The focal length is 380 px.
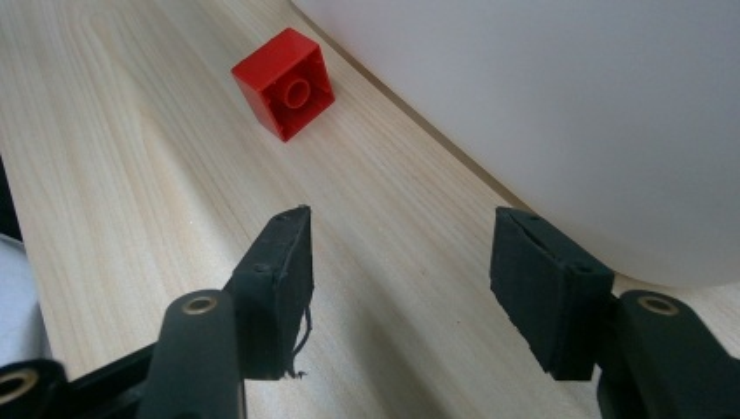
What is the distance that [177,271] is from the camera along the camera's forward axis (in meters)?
0.144

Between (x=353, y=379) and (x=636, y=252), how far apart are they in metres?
0.090

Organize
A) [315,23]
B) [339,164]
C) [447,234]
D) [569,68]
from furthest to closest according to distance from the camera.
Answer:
[315,23]
[339,164]
[447,234]
[569,68]

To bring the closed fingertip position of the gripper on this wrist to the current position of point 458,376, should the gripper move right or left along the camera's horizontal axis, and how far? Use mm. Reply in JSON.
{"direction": "right", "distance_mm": 18}

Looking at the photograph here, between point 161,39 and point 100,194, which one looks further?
point 161,39

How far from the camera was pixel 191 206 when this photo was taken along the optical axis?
0.158m

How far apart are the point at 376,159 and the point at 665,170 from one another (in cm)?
9.9

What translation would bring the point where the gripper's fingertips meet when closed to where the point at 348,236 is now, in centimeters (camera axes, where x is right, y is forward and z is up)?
(-1.7, 3.0, -0.4)

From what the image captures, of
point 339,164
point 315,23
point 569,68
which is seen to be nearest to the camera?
point 569,68

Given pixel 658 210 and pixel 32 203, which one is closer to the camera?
pixel 658 210

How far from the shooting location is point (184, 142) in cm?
17.5

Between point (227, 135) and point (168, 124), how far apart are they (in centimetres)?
3.3

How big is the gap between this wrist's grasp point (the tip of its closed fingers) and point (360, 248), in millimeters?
31

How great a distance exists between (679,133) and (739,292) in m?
0.081

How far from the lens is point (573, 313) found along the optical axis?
67 mm

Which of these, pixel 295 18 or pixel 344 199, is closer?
pixel 344 199

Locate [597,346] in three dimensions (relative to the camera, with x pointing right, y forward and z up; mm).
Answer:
(41, 68, -25)

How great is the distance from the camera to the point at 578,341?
69mm

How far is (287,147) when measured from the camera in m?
0.166

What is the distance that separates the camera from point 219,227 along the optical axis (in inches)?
5.95

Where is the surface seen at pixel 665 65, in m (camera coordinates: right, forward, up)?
(0.053, 0.068, 0.026)

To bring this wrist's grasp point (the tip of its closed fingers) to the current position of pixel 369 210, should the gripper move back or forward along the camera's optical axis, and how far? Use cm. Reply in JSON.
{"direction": "forward", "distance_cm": 3.4}

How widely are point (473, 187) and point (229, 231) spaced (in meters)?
0.097

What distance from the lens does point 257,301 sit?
0.069 m

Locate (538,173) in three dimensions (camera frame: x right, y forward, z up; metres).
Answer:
(0.051, 0.114, 0.011)

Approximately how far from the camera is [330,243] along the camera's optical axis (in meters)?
0.142
